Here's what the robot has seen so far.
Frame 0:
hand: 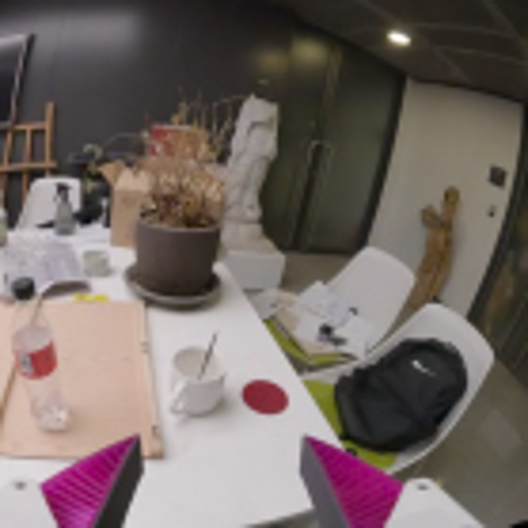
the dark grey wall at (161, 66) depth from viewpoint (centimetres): 230
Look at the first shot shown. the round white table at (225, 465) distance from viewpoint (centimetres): 42
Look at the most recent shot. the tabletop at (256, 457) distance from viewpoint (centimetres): 45
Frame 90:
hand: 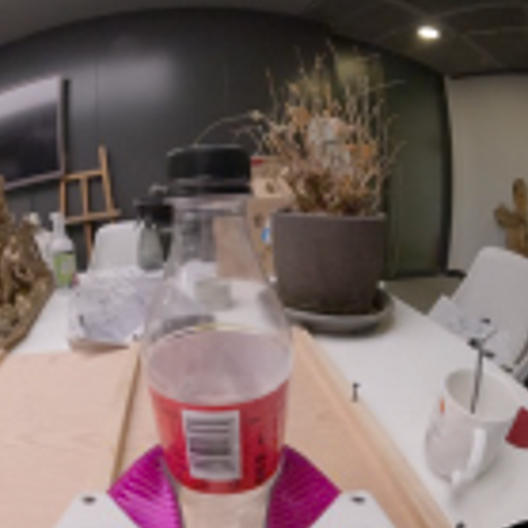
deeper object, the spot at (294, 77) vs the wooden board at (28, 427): spot at (294, 77)
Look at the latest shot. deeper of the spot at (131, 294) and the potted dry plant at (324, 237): spot at (131, 294)
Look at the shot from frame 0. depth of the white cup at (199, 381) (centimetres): 47
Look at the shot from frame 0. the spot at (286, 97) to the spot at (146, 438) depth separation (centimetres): 265
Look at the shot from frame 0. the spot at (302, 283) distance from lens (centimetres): 313
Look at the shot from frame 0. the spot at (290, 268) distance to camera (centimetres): 343
